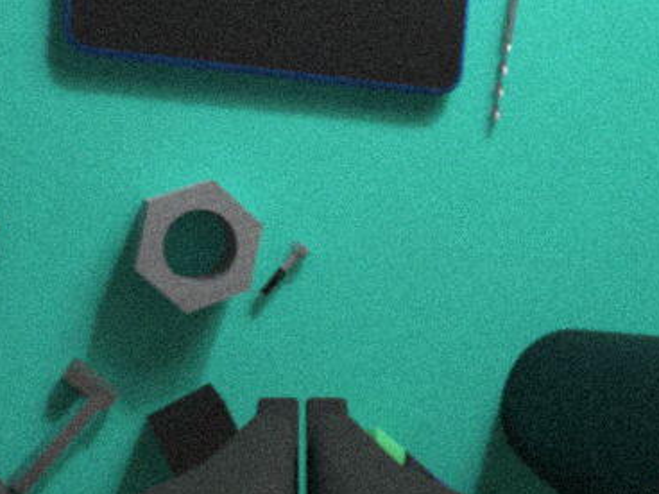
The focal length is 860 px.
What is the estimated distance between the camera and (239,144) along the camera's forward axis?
0.993 ft

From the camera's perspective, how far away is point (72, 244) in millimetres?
287

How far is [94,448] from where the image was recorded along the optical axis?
0.968 ft

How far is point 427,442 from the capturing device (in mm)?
335

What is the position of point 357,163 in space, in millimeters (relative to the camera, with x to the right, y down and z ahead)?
(10, -31, 317)

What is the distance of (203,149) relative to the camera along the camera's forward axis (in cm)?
29.9

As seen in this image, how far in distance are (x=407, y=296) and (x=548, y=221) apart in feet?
0.218

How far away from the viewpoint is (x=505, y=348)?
0.343m

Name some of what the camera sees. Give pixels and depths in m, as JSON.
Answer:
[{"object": "nut", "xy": [224, 271], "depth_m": 0.288}, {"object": "cube", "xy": [192, 428], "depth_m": 0.280}, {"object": "bolt", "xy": [285, 267], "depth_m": 0.306}, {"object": "hex key", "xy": [67, 426], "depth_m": 0.284}]

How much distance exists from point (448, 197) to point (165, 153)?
109 millimetres

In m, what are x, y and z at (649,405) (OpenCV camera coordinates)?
(0.093, 0.046, 0.257)

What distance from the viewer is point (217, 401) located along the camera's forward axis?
28.3 cm

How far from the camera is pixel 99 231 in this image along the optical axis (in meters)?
0.290

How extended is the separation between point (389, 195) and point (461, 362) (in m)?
0.071
